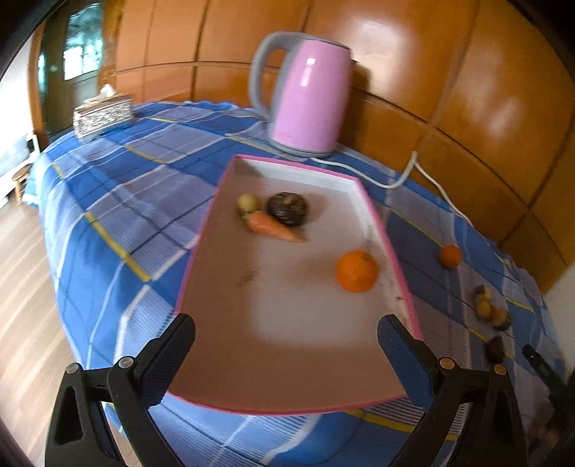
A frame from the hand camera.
1. Taking 4 in as the threshold, is the dark fruit at pixel (287, 209) beyond it from the camera? Reply YES or NO.
YES
2. Taking 6 in as the threshold, is the spot at pixel (385, 208) beyond it from the camera? Reply YES or NO.
YES
3. Taking 6 in as the threshold, is the pink kettle at pixel (308, 96) beyond it from the camera? Reply YES or NO.
YES
4. Taking 5 in as the threshold, is the spot at pixel (448, 303) beyond it from the camera? Reply YES or NO.
YES
5. Taking 6 in as the threshold, is the carrot at pixel (274, 226) beyond it from the camera? Reply YES or NO.
YES
6. Taking 19 in as the threshold, is the pink-rimmed tray at pixel (389, 247) beyond it from the camera? Reply YES or NO.
NO
7. Tell me how far into the scene the spot at pixel (146, 89) sits, measured from the camera. [inches]
25.1
